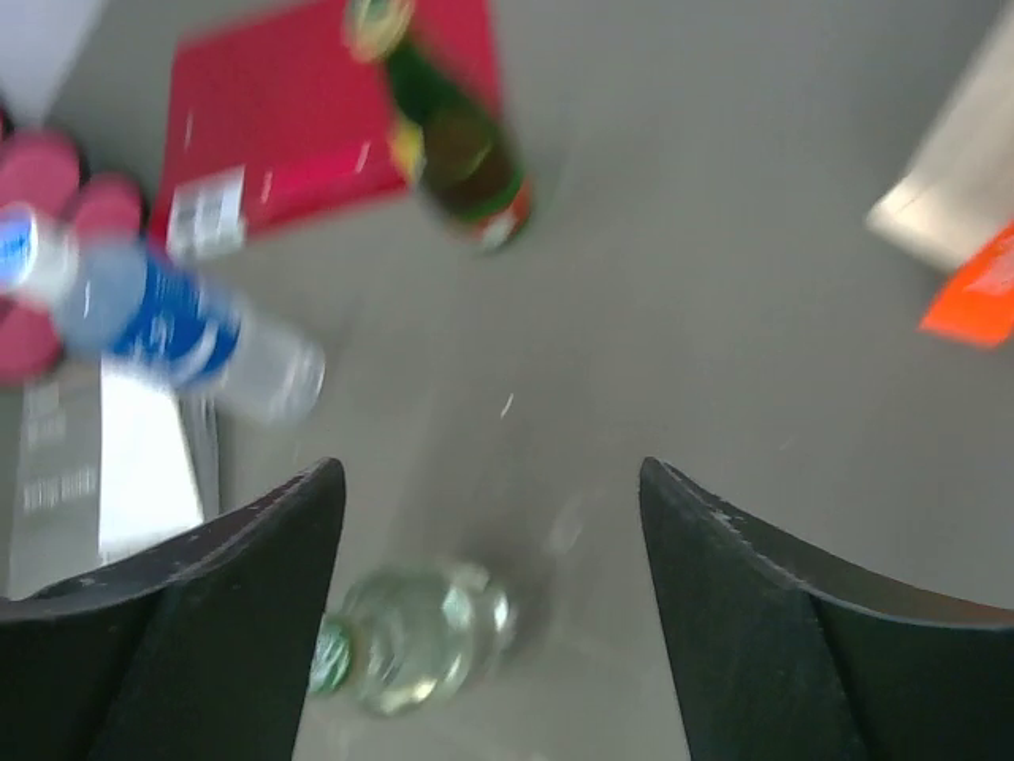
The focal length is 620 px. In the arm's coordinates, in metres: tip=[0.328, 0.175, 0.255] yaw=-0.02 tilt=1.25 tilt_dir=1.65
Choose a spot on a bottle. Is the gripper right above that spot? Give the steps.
Bottle: pixel (121, 305)
Where the gripper would land: (607, 557)
Offset right in the picture ≈ -0.204 m
Offset up in the picture ≈ 0.105 m
Picture right, in the arm's axes = (cos(yaw), sin(yaw)) = (cos(-0.02), sin(-0.02)) = (1.000, -0.020)
Picture up, in the arm's axes = (-sin(yaw), cos(yaw)) = (0.020, 1.000)
Move = offset right * picture right + offset up * picture up = -0.204 * (1.000, -0.020) + 0.105 * (0.020, 1.000) = (-0.202, 0.109) m
New position = tip + move = (0.328, 0.175) + (-0.202, 0.109) = (0.126, 0.284) m
Length of the move = sqrt((-0.202)^2 + 0.109^2) = 0.230 m
Lined up (within 0.02 m)? 0.230 >= 0.02, so no
